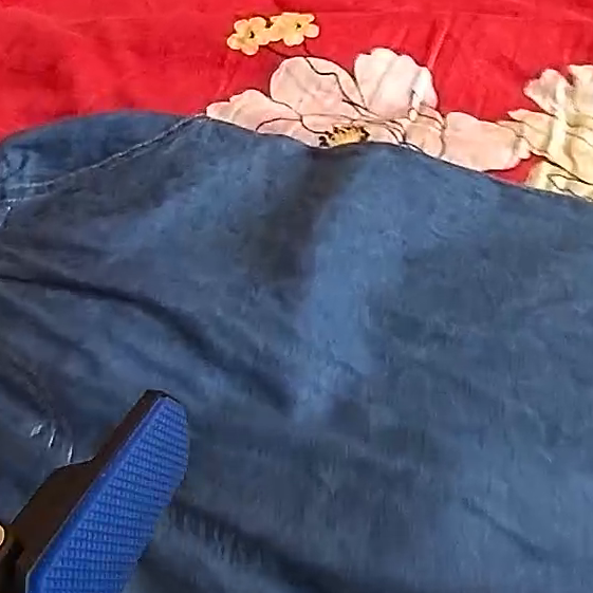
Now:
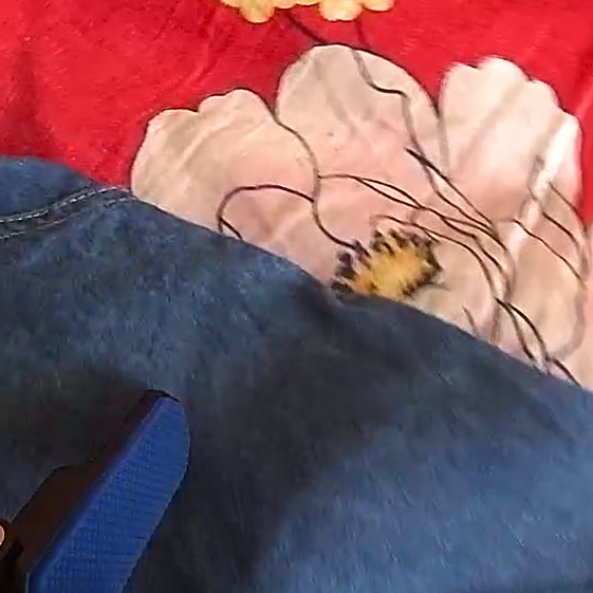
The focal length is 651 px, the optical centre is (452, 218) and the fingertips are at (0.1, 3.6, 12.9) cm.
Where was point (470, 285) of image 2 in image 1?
[385, 137]
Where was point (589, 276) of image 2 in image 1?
[446, 129]
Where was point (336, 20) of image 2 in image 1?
[293, 45]
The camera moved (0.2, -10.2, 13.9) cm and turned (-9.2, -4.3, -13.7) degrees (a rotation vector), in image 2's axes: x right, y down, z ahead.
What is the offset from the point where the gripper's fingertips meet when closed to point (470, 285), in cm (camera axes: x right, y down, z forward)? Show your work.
Match in image 1: (385, 137)
Lens distortion: small
Without the rotation = (385, 137) rotated by (9.2, 4.3, 13.7) degrees = (467, 21)
Shift in y = 21 - 285 = -264 px
Pixels from centre = 21 - 218 = -197 px
Depth = (focal length * move down - pixels from centre * move ahead) / shift = (651 * (-10.2) - (-197) * 13.9) / (-264) = (-6640.2 - (-2738.3)) / (-264) = -3901.9 / (-264) = 14.8 cm
Right of the camera = (x - centre x) * depth / focal length = (470 - 452) * 14.8 / 651 = 0.4 cm
Down from the camera = (y - centre y) * depth / focal length = (285 - 218) * 14.8 / 651 = 1.5 cm
Offset = (right, down, depth) - fingertips = (0.4, 1.5, 14.8) - (0.1, 3.6, 12.9) = (0.3, -2.1, 1.9) cm
Between the fingers? no
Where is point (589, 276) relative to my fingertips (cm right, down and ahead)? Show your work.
Match in image 1: (446, 129)
Lens distortion: small
Without the rotation = (446, 129) rotated by (9.2, 4.3, 13.7) degrees = (530, 27)
Shift in y = 27 - 276 = -249 px
Pixels from centre = 27 - 218 = -191 px
Depth = (focal length * move down - pixels from centre * move ahead) / shift = (651 * (-10.2) - (-191) * 13.9) / (-249) = (-6640.2 - (-2654.9)) / (-249) = -3985.3 / (-249) = 16.0 cm
Right of the camera = (x - centre x) * depth / focal length = (589 - 452) * 16.0 / 651 = 3.4 cm
Down from the camera = (y - centre y) * depth / focal length = (276 - 218) * 16.0 / 651 = 1.4 cm
Offset = (right, down, depth) - fingertips = (3.4, 1.4, 16.0) - (0.1, 3.6, 12.9) = (3.3, -2.2, 3.1) cm
Between the fingers? no
